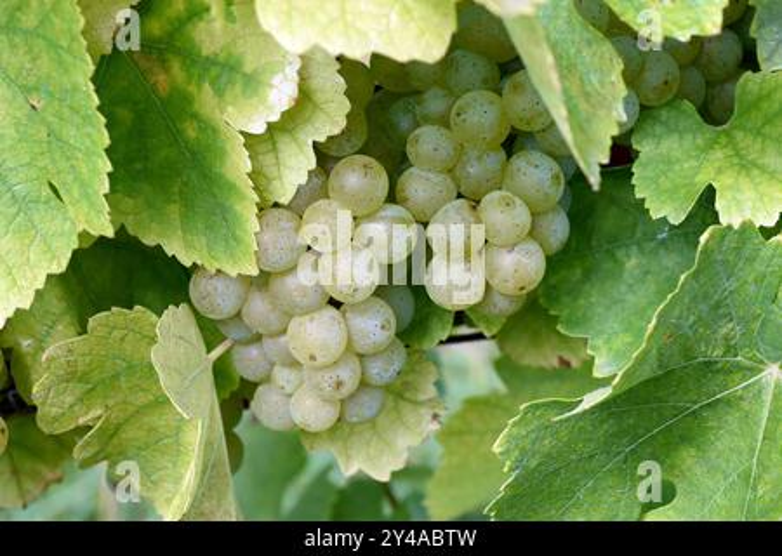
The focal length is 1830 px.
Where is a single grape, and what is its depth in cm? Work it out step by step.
Location: (278, 240)
Edge pixels: (277, 271), (280, 209)
Apparent size = √((280 − 277)² + (271 − 209)²) = 62 px
True size ≈ 1.4 cm
Depth = focal length × true size ÷ apparent size = 1830 × 1.4 ÷ 62 = 41.3 cm
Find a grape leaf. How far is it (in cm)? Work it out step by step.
Location: (129, 412)
Edge pixels: (72, 339), (214, 516)
Apparent size = √((214 − 72)² + (516 − 339)²) = 227 px
True size ≈ 5.2 cm
Depth = focal length × true size ÷ apparent size = 1830 × 5.2 ÷ 227 = 41.9 cm
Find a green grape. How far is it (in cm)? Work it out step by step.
Location: (318, 337)
Edge pixels: (294, 357), (343, 317)
Apparent size = √((343 − 294)² + (357 − 317)²) = 63 px
True size ≈ 1.4 cm
Depth = focal length × true size ÷ apparent size = 1830 × 1.4 ÷ 63 = 40.7 cm
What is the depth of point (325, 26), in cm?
35.5
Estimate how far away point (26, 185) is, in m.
0.38
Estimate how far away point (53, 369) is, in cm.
41.5
